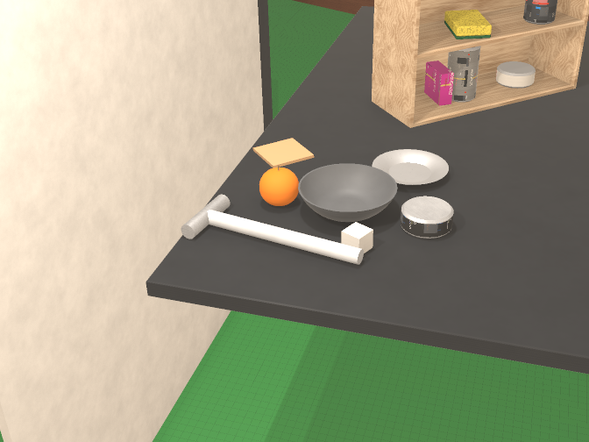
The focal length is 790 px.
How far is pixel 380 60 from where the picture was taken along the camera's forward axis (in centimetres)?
167.5

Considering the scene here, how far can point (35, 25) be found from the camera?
1401 mm

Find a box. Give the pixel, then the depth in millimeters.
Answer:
(438,82), 1691 millimeters

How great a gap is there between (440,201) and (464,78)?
483 mm

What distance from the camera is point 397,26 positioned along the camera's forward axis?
158.3 cm

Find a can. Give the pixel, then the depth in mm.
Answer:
(464, 73), 1684 mm

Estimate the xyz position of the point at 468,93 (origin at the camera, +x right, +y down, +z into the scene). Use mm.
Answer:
(377, -276, 1709)

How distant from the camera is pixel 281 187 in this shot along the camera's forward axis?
4.386 ft

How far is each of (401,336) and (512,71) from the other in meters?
0.90

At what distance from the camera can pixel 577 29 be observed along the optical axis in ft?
5.69

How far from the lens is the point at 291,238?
1.25m

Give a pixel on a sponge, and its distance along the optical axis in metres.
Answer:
(467, 24), 1.623 metres

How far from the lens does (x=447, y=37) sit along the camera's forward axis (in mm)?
1642

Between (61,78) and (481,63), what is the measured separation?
94.8cm

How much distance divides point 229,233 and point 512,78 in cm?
82.7

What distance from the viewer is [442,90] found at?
1691 mm

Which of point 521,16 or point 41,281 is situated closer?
point 41,281

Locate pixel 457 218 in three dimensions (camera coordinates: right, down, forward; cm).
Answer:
(27.5, -0.4, 132.8)
